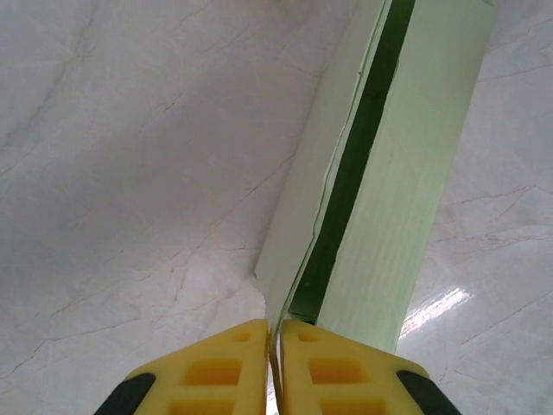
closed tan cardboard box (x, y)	not in the image
the spot at pixel (414, 356) depth	0.226 meters
the spot at pixel (390, 379) range from camera	0.060 meters
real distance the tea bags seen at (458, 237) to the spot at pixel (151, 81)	not visible
depth at the long open sleeve seen at (406, 173)	0.121 meters
